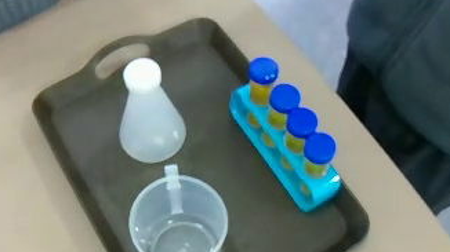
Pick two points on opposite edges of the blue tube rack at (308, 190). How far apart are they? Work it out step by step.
Physical size ≈ 17.4 cm
Edges: (241, 87), (326, 201)
Apparent size = √((326 - 241)² + (201 - 87)²) = 142 px
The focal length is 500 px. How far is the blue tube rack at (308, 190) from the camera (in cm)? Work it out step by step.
Distance = focal length · physical size / apparent size = 500 · 17.4 / 142 = 61.3 cm
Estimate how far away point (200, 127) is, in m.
0.651
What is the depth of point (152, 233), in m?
0.553
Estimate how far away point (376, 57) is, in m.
0.683
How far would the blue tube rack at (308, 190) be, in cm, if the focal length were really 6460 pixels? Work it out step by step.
Distance = focal length · physical size / apparent size = 6460 · 17.4 / 142 = 791.6 cm
